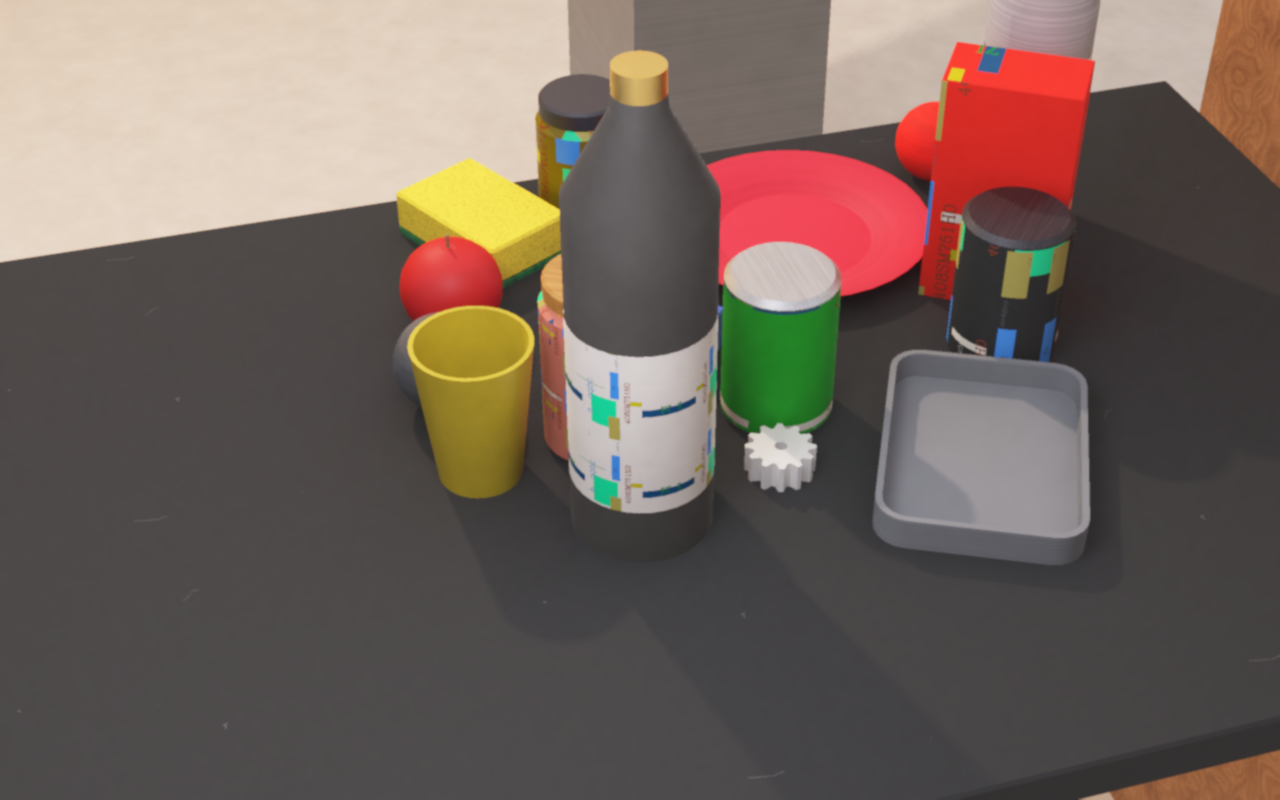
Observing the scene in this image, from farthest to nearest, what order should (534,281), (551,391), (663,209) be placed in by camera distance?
(534,281)
(551,391)
(663,209)

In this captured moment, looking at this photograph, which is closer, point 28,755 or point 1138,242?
point 28,755

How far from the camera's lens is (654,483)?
1.06 m

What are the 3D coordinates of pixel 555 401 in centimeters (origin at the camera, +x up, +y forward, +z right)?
(-0.1, 114.3, -5.3)

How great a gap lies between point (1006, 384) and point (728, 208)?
28.2 cm

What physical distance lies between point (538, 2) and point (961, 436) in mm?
2550

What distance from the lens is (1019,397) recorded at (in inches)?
47.97

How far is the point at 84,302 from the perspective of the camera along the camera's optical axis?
1.31 meters

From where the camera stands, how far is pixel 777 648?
1.04m

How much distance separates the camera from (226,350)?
1.27 meters

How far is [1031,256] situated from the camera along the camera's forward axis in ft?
3.86

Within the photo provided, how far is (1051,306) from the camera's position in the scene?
1210mm

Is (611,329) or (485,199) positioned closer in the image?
(611,329)

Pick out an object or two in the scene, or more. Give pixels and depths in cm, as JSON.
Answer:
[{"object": "gear", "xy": [780, 457], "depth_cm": 114.7}, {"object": "sponge", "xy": [483, 217], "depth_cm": 133.3}]

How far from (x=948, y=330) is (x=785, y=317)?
0.597ft

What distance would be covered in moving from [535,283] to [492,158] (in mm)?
1822

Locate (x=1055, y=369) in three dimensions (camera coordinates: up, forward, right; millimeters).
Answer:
(20, 1214, 276)

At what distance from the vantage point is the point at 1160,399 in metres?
1.22
